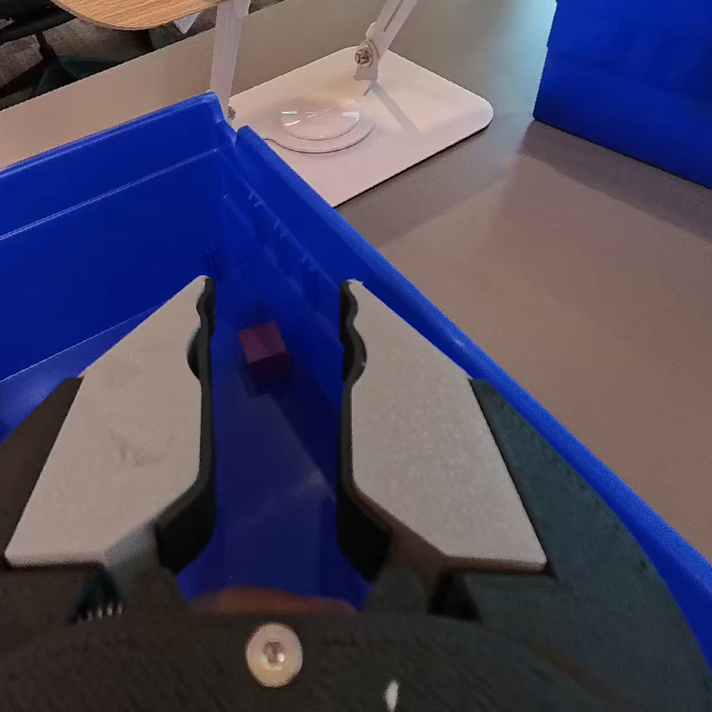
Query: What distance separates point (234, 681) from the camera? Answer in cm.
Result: 4.9 cm.
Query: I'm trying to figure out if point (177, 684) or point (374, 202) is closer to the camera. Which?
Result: Point (177, 684).
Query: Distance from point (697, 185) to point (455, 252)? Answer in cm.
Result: 16.0 cm.
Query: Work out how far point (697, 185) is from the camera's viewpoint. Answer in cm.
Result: 32.5 cm.
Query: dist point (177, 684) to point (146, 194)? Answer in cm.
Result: 21.3 cm.
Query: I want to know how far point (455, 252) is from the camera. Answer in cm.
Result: 29.1 cm.
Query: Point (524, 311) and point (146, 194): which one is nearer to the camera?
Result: Point (146, 194).
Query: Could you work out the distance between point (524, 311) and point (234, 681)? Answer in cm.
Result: 24.8 cm.
